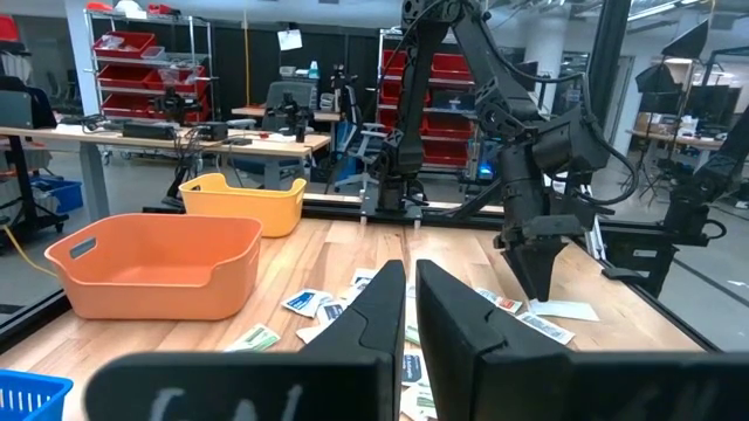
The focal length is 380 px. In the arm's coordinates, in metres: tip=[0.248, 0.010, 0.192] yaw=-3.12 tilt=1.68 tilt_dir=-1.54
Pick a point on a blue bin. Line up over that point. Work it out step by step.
Blue bin: pixel (32, 399)
Spot straight below the gripper: below the picture
Gap right in the picture ≈ -0.235 m
Gap up in the picture ≈ 0.115 m
Picture right, in the arm's axes = (cos(yaw), sin(yaw)) = (cos(-3.12), sin(-3.12)) = (-1.000, -0.022)
Picture up, in the arm's axes = (-sin(yaw), cos(yaw)) = (0.022, -1.000)
Move = gap right × picture right + gap up × picture up = -0.235 × (-1.000, -0.022) + 0.115 × (0.022, -1.000) = (0.238, -0.110) m
Target = tip + move = (0.248, 0.010) + (0.238, -0.110) = (0.486, -0.100) m
Distance to move = √(0.238² + (-0.110)²) = 0.262 m
Lined up already (within 0.02 m)? 0.262 ≥ 0.02, so no
